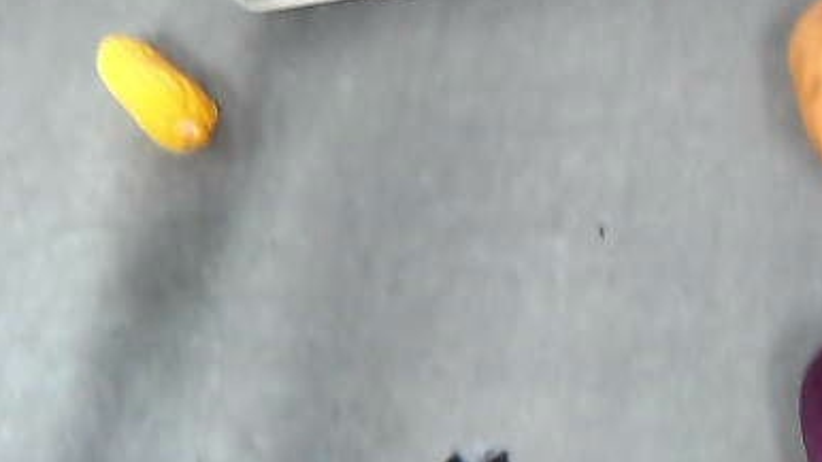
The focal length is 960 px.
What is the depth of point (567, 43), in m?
0.500
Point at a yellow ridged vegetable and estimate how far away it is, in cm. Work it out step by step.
Position in the image: (165, 103)
Edge pixels: (132, 114), (178, 68)
Apparent size = √((178 - 132)² + (114 - 68)²) = 65 px
Actual size ≈ 4.1 cm
Distance = focal length · actual size / apparent size = 960 · 4.1 / 65 = 60.6 cm
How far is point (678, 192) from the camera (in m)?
0.445
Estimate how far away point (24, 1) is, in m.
0.797
